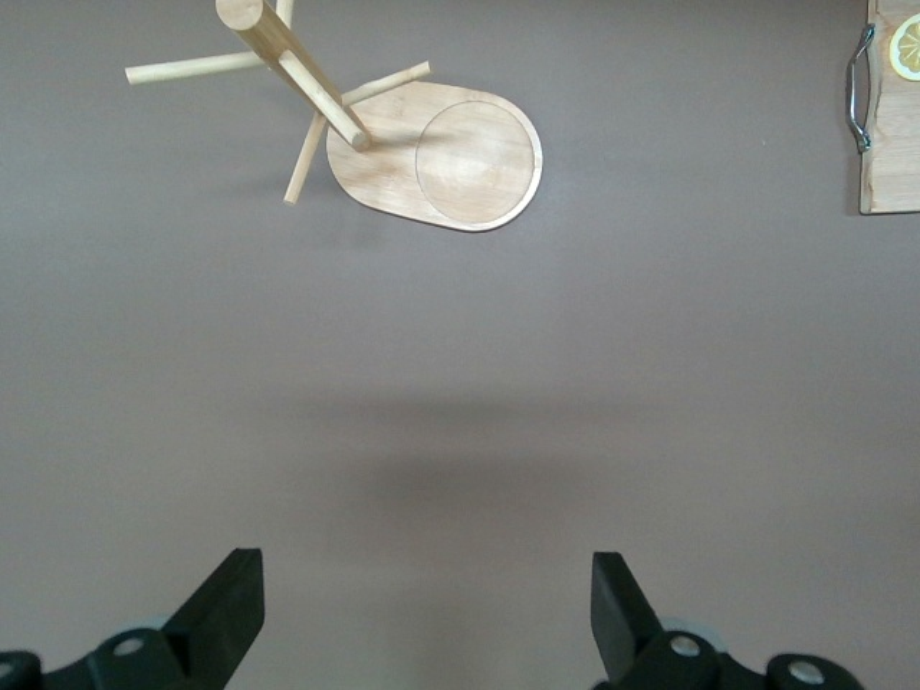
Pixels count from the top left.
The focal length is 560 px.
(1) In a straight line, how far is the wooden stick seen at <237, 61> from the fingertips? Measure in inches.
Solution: 12.6 inches
